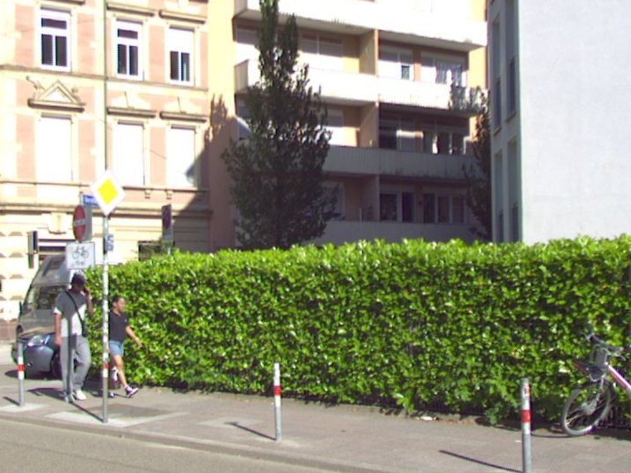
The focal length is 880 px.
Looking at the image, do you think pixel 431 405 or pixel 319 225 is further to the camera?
pixel 319 225

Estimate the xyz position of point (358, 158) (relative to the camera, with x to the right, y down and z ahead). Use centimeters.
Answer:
(160, -291, 3446)

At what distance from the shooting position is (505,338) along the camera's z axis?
9.85 metres

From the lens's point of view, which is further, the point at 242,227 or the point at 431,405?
the point at 242,227

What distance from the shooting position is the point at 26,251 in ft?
92.7

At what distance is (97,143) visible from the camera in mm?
29836

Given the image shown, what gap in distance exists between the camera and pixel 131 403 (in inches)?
477

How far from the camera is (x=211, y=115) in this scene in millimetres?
32395

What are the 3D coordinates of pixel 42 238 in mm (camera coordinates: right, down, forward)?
(-9069, 38, 28656)

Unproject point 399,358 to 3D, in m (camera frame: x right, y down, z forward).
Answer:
(0.99, 1.42, 10.59)

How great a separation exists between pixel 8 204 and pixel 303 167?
10824mm

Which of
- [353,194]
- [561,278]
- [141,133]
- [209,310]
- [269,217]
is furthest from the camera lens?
[353,194]

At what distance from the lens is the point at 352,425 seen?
10270 mm

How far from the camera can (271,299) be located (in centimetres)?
1176

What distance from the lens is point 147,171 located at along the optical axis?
101 ft

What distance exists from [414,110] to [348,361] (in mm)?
26130

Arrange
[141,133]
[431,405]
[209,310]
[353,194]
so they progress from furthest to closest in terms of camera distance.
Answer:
[353,194]
[141,133]
[209,310]
[431,405]

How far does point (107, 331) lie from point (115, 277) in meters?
1.47

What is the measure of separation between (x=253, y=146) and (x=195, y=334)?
15.7 meters

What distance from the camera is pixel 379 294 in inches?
426

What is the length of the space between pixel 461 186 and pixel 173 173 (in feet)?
41.1

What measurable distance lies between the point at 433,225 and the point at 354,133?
5.33 m

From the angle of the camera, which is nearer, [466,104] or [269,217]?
[269,217]
